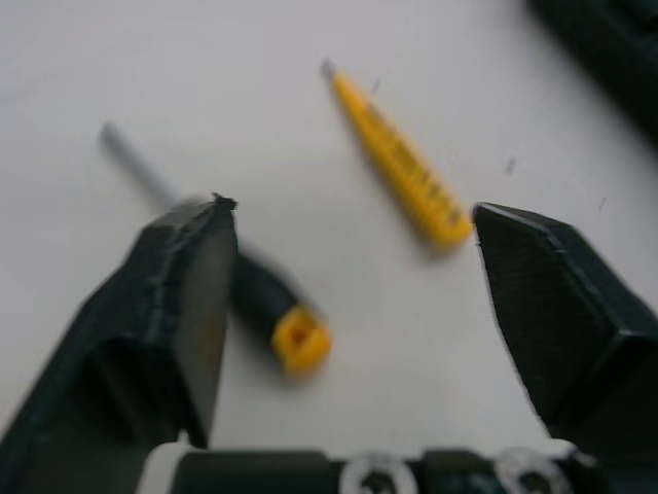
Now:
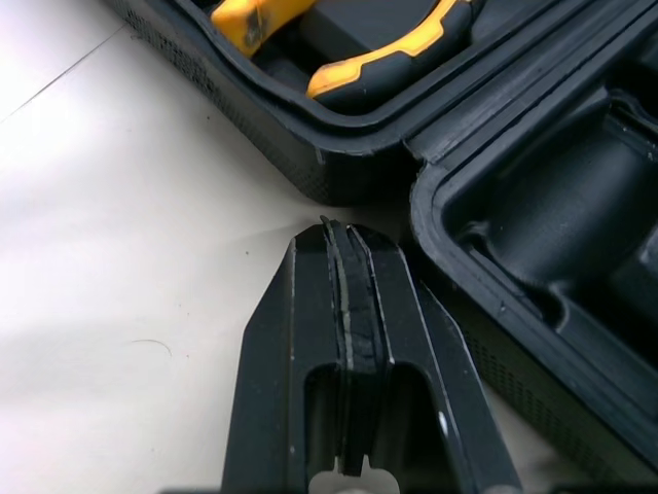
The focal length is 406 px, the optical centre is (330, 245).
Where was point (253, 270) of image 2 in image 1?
[476, 48]
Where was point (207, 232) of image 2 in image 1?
[460, 35]
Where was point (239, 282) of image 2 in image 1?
[470, 51]
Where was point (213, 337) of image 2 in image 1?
[456, 64]
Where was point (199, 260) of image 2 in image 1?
[456, 42]
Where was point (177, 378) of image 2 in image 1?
[441, 72]
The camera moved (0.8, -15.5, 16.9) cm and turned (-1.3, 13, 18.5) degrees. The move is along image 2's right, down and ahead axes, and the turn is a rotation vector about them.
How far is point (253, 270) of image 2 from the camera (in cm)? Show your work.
Same point in image 1: (476, 48)
Lens distortion: small
Corrected for the turn = (476, 48) rotated by (1.3, -13, -18.5) degrees = (313, 23)
Parallax in y = 23 − 270 = -247 px
Pixels from centre = 23 − 245 = -222 px
Depth = (focal length × move down − pixels from centre × move ahead) ÷ parallax = (406 × (-15.5) − (-222) × 16.9) ÷ (-247) = (-6293 − (-3751.8)) ÷ (-247) = -2541.2 ÷ (-247) = 10.3 cm
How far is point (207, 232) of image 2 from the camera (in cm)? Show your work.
Same point in image 1: (460, 35)
Lens distortion: small
Corrected for the turn = (460, 35) rotated by (1.3, -13, -18.5) degrees = (294, 14)
Parallax in y = 14 − 232 = -218 px
Pixels from centre = 14 − 245 = -231 px
Depth = (focal length × move down − pixels from centre × move ahead) ÷ parallax = (406 × (-15.5) − (-231) × 16.9) ÷ (-218) = (-6293 − (-3903.9)) ÷ (-218) = -2389.1 ÷ (-218) = 11.0 cm
